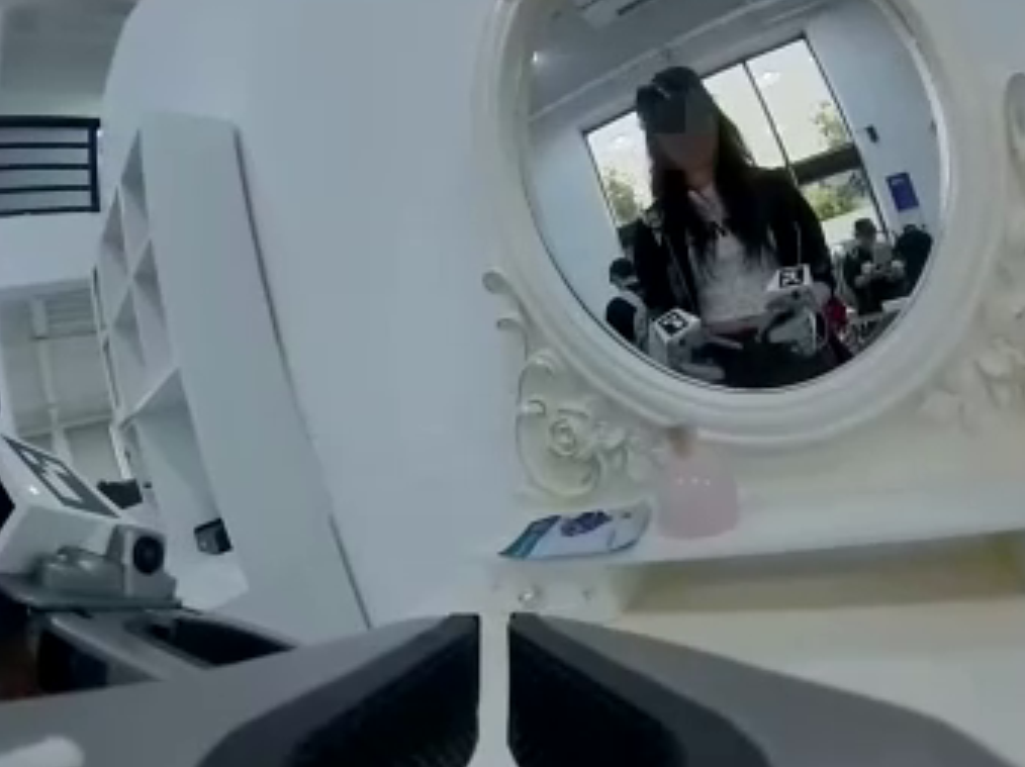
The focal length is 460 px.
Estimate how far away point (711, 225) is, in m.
0.448
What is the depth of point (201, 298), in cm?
92.3
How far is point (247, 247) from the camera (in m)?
1.020
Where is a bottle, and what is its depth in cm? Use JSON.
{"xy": [695, 486], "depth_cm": 39.4}
